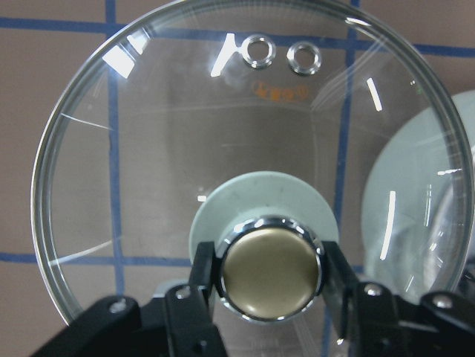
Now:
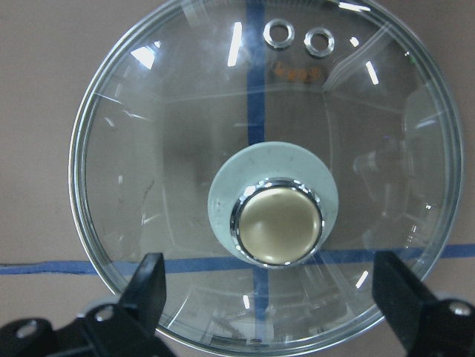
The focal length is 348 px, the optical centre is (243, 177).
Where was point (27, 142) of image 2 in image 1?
out of view
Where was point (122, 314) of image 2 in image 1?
on the gripper
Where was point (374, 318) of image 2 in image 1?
hidden
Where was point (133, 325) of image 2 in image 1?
on the gripper
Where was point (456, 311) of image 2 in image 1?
on the gripper
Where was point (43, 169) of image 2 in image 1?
out of view
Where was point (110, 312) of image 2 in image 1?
on the gripper
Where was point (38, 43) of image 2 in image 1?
out of view
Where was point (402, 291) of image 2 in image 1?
on the gripper
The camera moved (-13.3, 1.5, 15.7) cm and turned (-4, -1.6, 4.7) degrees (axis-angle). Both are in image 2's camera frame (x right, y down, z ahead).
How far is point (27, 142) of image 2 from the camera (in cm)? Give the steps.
Match in image 1: out of view, so can't triangulate
Depth ≈ 20.6 cm
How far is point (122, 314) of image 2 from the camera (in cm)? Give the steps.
Match in image 1: it moves with the camera, so can't triangulate
Depth ≈ 9.9 cm
